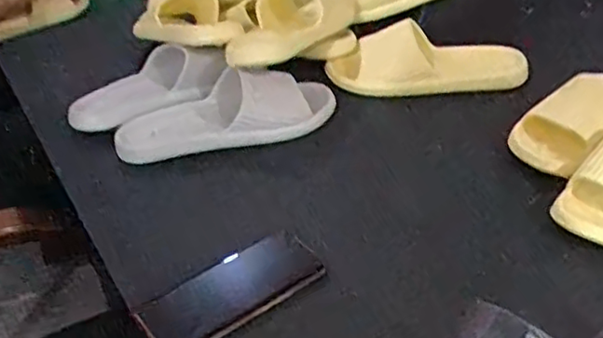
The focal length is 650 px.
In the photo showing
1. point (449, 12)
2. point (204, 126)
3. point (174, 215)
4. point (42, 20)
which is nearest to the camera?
point (204, 126)

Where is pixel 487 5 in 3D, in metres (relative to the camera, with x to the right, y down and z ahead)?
(0.305, -0.269, 1.064)

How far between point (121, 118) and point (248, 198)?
199 millimetres

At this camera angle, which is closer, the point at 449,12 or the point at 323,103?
the point at 323,103

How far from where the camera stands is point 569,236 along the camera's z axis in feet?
2.052

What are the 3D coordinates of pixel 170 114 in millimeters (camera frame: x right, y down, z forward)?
(-165, -68, 816)

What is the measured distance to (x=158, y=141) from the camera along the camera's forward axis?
2.568 feet

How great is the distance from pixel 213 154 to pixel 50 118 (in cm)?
19.0

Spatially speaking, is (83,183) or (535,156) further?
(83,183)

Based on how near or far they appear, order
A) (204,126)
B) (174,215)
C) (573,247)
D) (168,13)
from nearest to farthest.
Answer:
(573,247)
(204,126)
(174,215)
(168,13)

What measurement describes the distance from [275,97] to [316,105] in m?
0.055

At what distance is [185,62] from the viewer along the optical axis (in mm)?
911

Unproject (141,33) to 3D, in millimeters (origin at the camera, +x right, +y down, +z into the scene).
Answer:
(-278, -236, 1125)

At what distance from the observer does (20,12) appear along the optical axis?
1475 millimetres

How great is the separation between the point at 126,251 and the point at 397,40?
0.487 m

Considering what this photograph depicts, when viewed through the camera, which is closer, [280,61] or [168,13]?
[280,61]

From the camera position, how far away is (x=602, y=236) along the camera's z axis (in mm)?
604

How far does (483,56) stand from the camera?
874 millimetres

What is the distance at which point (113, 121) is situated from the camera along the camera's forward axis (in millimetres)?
862

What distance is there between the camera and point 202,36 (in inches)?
33.37

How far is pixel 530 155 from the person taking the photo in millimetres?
698

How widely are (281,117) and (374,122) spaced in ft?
0.427

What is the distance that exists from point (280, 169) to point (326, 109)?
0.322 ft
